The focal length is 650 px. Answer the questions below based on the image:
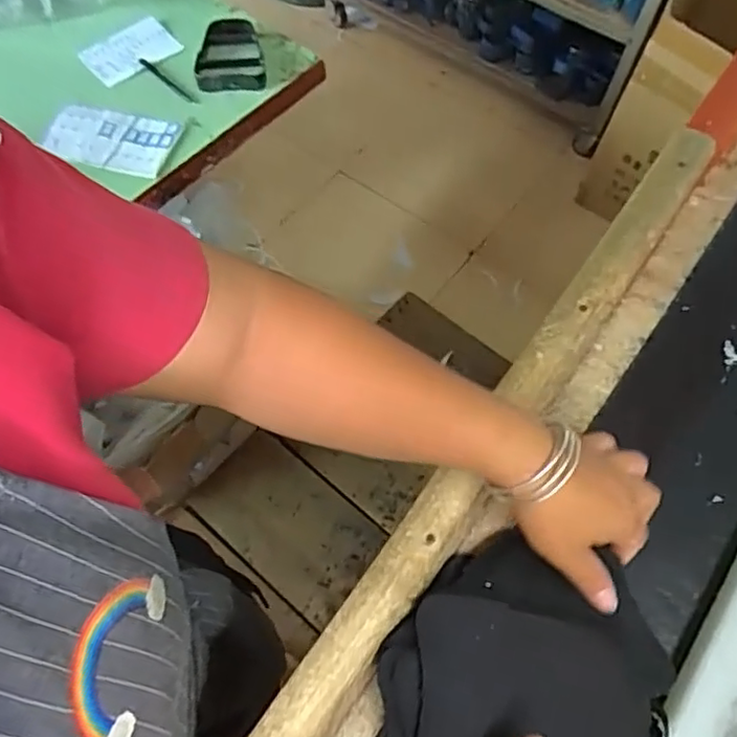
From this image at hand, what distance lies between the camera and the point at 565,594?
0.44 m

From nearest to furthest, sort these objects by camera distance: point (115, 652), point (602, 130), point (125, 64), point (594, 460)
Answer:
point (115, 652), point (594, 460), point (125, 64), point (602, 130)

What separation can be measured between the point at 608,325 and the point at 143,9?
37.88 inches

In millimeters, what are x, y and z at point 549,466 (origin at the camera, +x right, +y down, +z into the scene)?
(108, 59, 391)

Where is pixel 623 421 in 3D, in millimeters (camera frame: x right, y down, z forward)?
(208, 43, 532)

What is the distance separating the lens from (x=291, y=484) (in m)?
1.39

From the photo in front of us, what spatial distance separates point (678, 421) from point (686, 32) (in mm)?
1279

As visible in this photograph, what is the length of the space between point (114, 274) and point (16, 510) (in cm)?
10.3

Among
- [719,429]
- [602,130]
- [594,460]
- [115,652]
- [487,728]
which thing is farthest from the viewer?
[602,130]

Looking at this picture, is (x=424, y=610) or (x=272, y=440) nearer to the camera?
(x=424, y=610)

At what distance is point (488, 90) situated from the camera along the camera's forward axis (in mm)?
2005

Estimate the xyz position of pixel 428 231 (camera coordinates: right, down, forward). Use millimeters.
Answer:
(175, -398, 1897)

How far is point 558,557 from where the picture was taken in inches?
16.89

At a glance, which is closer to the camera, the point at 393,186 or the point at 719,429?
the point at 719,429

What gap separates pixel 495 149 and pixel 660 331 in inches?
65.04

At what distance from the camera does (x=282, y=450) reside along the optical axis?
56.08 inches

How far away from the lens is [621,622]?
438mm

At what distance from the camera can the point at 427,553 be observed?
44.1 centimetres

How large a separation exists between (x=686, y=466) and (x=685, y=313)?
140 mm

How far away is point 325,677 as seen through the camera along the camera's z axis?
0.40 metres

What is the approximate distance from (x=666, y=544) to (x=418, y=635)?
0.21 meters

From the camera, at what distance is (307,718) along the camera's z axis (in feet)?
1.30
